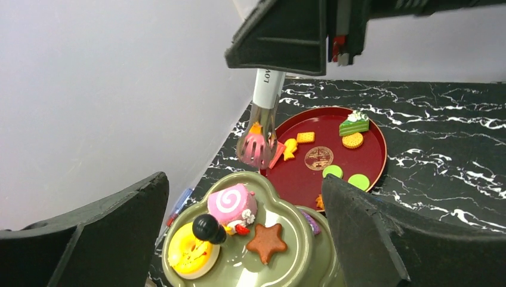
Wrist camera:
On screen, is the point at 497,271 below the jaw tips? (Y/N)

Y

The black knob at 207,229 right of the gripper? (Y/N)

N

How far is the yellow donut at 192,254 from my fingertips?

209mm

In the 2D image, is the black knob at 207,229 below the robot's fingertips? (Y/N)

Y

